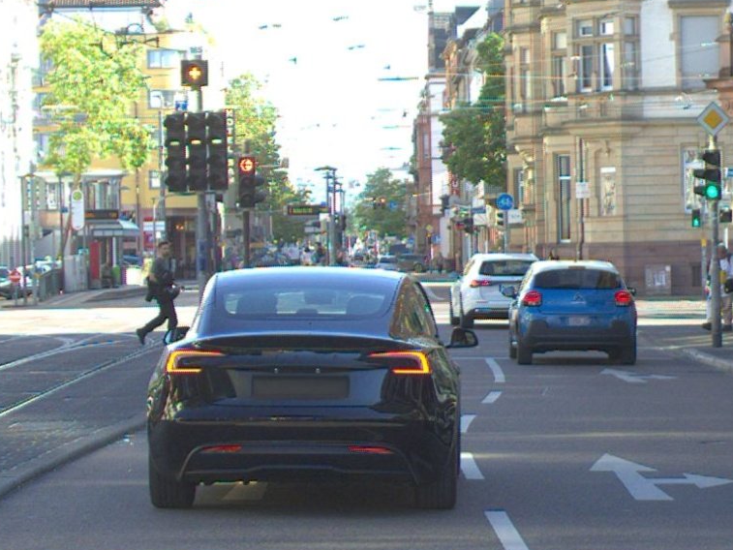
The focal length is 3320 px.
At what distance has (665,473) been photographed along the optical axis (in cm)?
2371

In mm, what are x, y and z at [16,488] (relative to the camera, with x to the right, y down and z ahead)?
(-2185, 1330, 20875)

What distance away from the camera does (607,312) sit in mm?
46169

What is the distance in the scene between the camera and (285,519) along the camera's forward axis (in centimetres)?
1931

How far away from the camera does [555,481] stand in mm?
22723

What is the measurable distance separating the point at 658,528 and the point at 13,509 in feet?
12.8

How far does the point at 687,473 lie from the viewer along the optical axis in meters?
23.6

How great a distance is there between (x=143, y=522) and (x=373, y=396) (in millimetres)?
1635

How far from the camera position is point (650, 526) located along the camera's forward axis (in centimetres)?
1909

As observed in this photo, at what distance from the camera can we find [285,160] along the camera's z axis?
52.8 metres

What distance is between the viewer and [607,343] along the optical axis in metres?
46.5

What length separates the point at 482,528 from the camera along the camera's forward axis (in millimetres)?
18695

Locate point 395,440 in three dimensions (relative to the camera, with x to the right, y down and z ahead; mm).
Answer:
(164, 926, 18690)

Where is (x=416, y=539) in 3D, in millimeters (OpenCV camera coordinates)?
(273, 1431, 18023)
